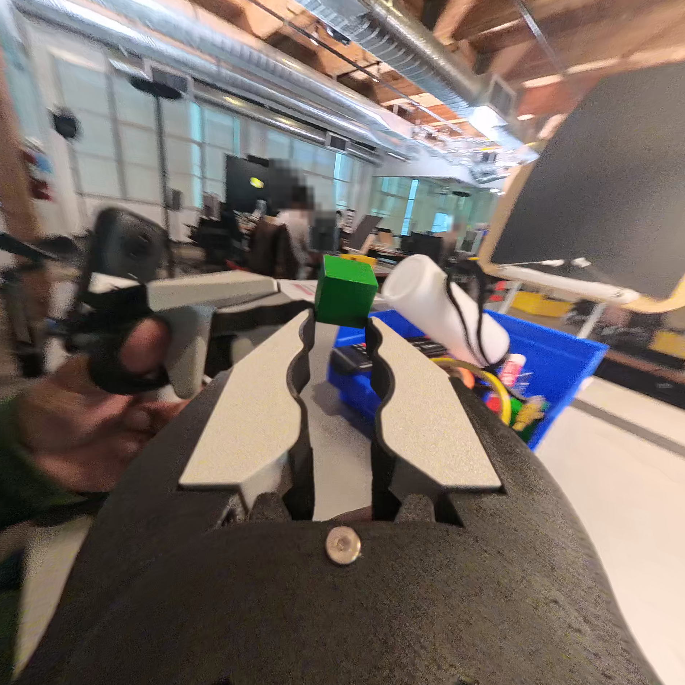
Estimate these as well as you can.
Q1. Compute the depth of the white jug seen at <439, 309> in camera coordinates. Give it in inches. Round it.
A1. 14 in.

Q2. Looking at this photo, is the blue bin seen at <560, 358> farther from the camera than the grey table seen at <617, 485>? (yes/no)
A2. Yes.

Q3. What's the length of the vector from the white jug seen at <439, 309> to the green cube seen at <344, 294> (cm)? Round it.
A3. 24 cm.

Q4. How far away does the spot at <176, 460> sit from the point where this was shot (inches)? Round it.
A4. 3 in.

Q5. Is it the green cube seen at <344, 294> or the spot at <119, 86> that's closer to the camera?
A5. The green cube seen at <344, 294>.

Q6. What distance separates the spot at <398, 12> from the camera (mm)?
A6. 2530 mm.

